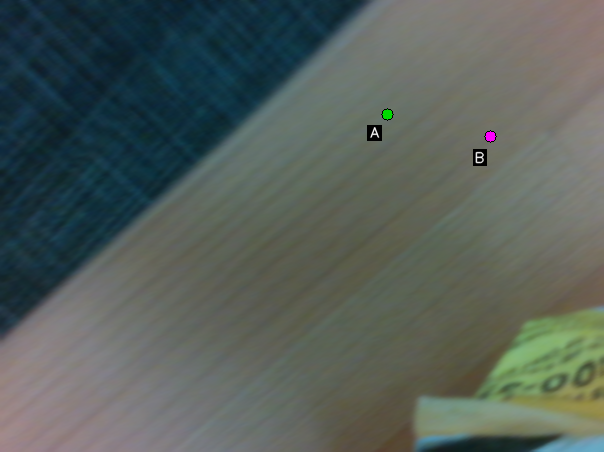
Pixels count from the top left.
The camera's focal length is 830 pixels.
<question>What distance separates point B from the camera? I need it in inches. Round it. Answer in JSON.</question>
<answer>{"value_in": 6}</answer>
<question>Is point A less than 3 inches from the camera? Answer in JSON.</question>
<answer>{"value": false}</answer>
